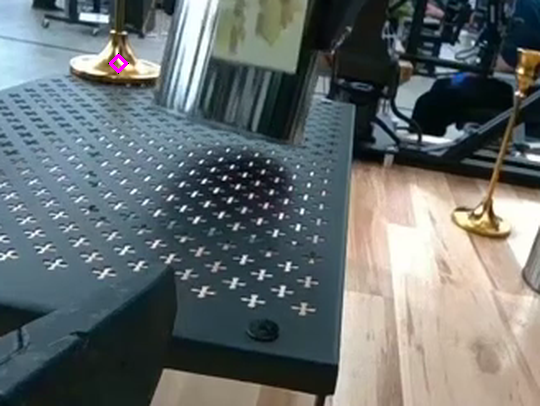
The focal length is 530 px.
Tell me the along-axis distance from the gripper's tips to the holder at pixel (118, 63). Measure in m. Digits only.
0.306
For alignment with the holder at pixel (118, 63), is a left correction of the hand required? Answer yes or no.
yes
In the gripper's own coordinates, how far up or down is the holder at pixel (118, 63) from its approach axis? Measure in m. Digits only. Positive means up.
+0.023
